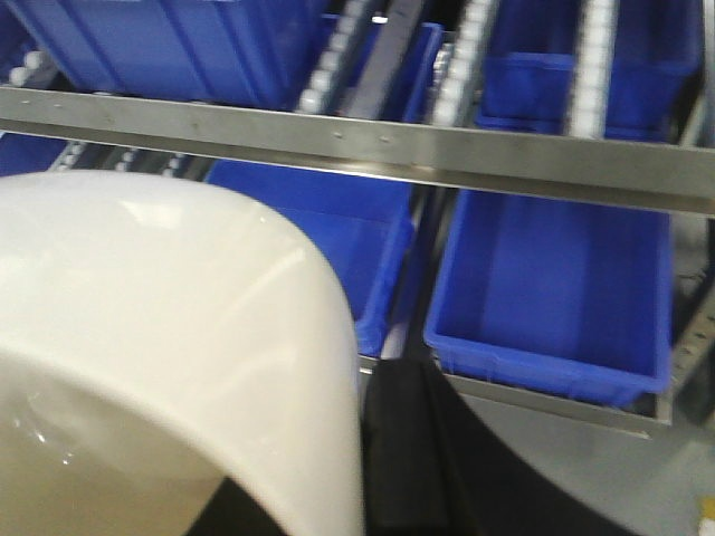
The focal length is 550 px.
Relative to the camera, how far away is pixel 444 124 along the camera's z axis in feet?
2.026

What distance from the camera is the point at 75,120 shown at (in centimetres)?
76.4

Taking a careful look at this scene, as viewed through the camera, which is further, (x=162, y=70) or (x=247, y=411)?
(x=162, y=70)

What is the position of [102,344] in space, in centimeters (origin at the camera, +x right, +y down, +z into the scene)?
(-3.4, 1.3, 7.4)

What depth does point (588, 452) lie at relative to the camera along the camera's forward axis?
3.628 feet

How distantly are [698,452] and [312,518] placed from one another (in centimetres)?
123.9

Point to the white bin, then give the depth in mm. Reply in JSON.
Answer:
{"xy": [167, 335], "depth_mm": 78}

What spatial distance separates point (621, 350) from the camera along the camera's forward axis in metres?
1.105

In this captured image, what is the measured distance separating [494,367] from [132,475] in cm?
96.8

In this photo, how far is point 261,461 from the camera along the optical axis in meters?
0.072

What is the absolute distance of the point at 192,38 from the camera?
645 millimetres

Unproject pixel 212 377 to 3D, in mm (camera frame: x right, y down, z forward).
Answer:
(-20, 18, 76)

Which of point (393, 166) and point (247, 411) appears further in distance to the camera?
point (393, 166)

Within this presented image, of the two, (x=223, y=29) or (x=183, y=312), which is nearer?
(x=183, y=312)

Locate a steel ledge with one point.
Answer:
(560, 405)

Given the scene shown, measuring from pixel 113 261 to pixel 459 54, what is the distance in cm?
65.7

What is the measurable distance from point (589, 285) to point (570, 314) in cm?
8.8

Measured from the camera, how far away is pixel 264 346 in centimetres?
8.5

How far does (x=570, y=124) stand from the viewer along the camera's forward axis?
0.596m
